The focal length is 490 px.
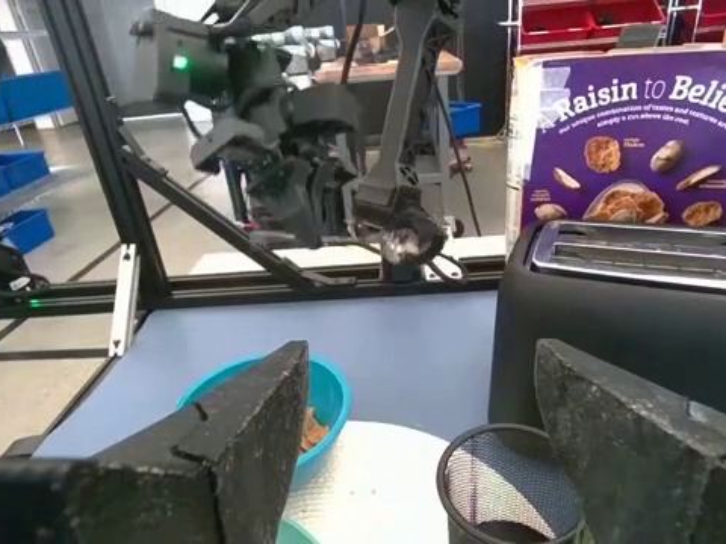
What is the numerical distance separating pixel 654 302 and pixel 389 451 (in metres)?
0.251

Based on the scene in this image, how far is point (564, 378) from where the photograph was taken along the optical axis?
89 millimetres

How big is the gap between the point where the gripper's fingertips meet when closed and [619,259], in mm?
288

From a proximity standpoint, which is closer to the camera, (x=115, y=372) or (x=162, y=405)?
(x=162, y=405)

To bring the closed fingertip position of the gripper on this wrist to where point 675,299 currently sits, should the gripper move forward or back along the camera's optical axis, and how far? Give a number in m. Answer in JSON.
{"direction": "forward", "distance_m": 0.190}

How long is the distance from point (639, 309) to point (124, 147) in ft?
1.946

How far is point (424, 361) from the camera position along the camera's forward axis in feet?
1.801

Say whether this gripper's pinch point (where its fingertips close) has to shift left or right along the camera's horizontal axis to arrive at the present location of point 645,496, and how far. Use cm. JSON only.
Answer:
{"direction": "right", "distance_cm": 2.7}

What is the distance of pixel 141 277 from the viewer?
0.701 m

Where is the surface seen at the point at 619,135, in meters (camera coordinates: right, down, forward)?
(0.225, -0.120, 0.424)

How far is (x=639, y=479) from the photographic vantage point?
0.069m

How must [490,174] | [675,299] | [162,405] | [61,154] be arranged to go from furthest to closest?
[61,154] > [490,174] > [162,405] > [675,299]

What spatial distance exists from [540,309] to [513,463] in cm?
15.4

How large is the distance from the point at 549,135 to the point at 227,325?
0.463 m

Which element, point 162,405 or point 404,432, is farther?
point 162,405

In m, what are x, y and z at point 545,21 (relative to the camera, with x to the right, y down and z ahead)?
(1.415, -1.942, 3.762)

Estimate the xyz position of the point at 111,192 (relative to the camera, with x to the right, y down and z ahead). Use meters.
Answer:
(-0.328, -0.103, 0.642)

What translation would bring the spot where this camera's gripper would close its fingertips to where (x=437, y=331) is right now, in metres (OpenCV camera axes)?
(0.079, 0.054, 0.489)

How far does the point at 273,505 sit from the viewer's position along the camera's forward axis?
82 mm

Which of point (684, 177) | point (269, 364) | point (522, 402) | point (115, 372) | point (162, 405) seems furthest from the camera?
point (115, 372)

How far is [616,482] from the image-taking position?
7.5 cm

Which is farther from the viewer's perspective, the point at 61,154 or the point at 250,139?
the point at 61,154

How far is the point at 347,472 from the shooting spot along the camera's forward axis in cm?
42.2

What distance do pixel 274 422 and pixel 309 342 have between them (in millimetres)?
533

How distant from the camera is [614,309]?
0.313 metres

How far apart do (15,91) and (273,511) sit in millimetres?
4458

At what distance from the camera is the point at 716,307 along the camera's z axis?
0.290m
